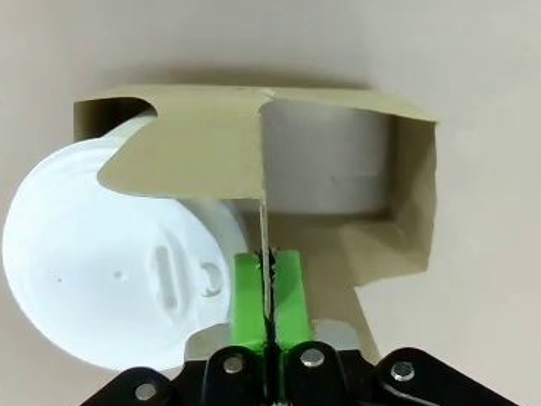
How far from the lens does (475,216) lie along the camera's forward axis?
39.2cm

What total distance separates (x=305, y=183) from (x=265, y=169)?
0.03 metres

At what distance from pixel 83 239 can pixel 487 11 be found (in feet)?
1.02

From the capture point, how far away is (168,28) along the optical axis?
1.151 feet

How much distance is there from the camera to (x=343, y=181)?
1.257 feet

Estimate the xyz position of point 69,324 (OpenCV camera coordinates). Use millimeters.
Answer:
(-99, 62, 249)

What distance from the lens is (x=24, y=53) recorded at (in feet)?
1.16

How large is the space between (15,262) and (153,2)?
203 millimetres

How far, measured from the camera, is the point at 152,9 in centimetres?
34.7

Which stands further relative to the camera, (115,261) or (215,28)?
(215,28)

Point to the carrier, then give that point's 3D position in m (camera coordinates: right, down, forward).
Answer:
[332,162], at (0.045, -0.029, 0.379)

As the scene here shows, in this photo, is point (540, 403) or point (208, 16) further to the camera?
point (540, 403)

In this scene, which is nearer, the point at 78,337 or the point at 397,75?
the point at 78,337

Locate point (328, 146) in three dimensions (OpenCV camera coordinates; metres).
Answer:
(0.041, -0.040, 0.376)

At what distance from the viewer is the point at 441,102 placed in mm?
368

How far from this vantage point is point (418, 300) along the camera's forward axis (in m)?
0.41

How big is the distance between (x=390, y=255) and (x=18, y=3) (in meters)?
0.32

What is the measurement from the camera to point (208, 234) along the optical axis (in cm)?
23.0
